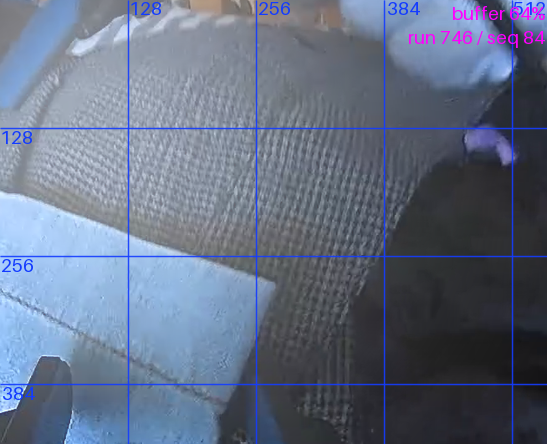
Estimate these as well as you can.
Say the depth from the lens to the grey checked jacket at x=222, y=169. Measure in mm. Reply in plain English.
I'd estimate 135 mm.

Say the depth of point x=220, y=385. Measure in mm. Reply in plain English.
The depth is 108 mm.

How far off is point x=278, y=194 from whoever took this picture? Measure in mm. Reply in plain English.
I'd estimate 129 mm.

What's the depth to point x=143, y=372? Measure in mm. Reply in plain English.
It's 111 mm away.

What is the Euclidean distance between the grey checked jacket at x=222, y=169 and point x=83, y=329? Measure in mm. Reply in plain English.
My estimate is 55 mm.

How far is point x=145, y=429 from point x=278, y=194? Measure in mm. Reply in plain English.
The distance is about 65 mm.

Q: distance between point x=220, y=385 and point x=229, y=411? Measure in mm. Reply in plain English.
I get 6 mm.

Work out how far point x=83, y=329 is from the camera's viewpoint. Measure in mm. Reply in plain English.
I'd say 117 mm.

